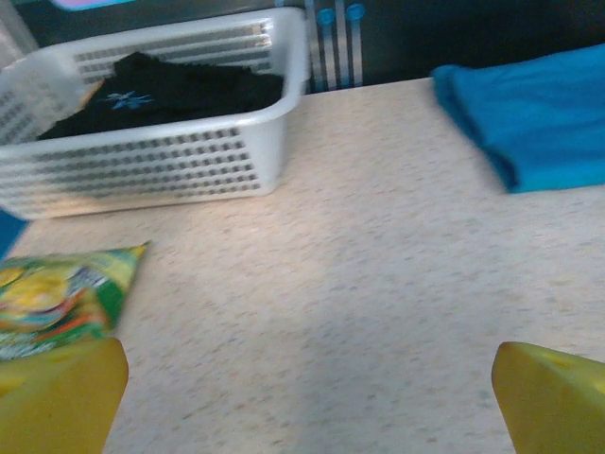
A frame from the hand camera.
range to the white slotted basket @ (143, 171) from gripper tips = 273 millimetres
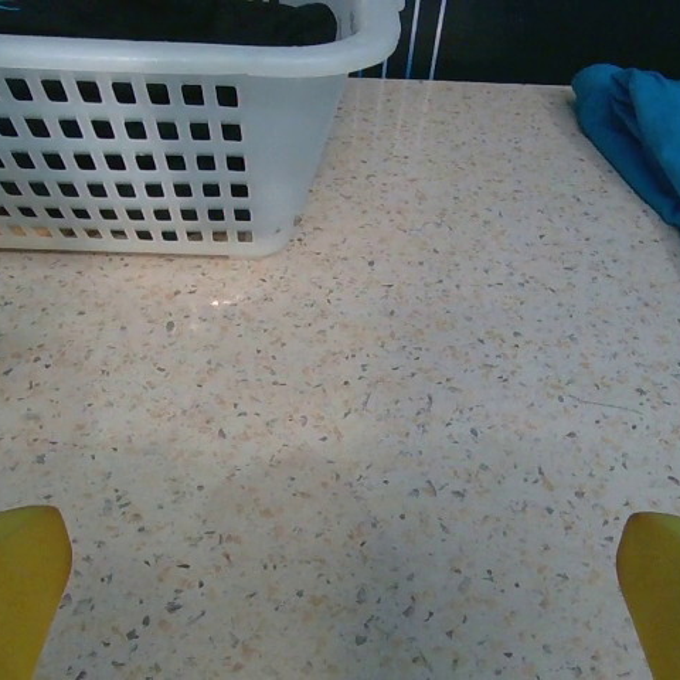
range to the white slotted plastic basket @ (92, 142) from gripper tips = 158 millimetres
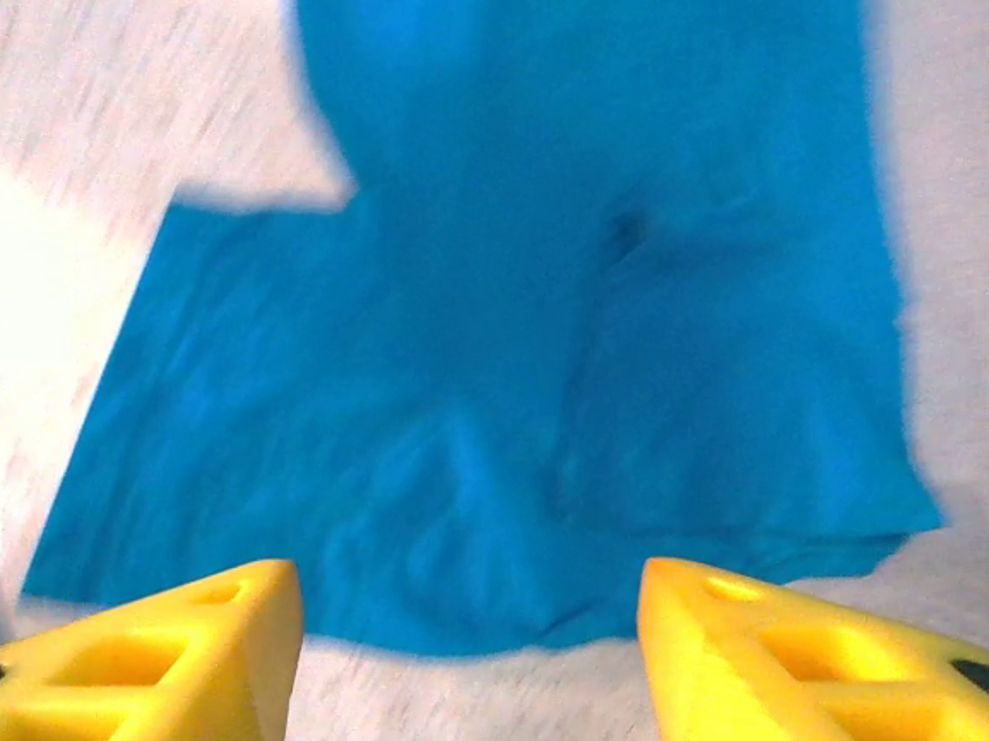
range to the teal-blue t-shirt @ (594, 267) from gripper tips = 249 millimetres
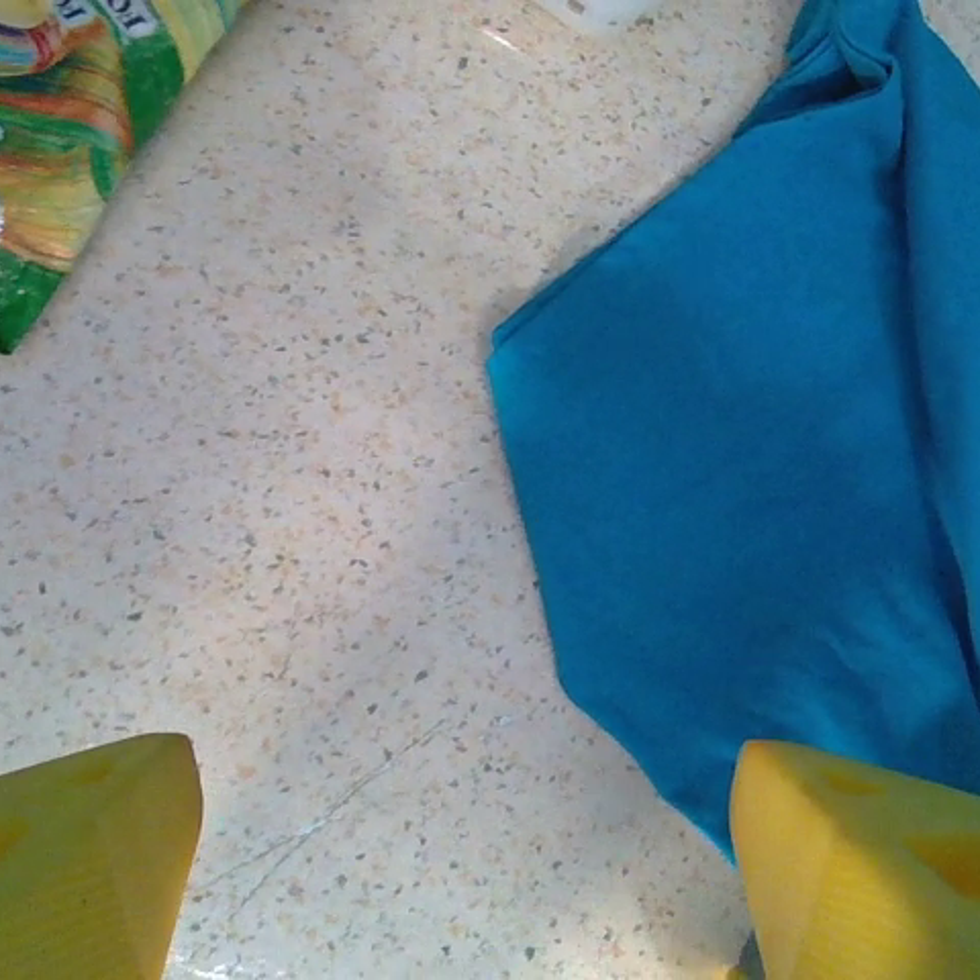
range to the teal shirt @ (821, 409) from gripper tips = 252 millimetres
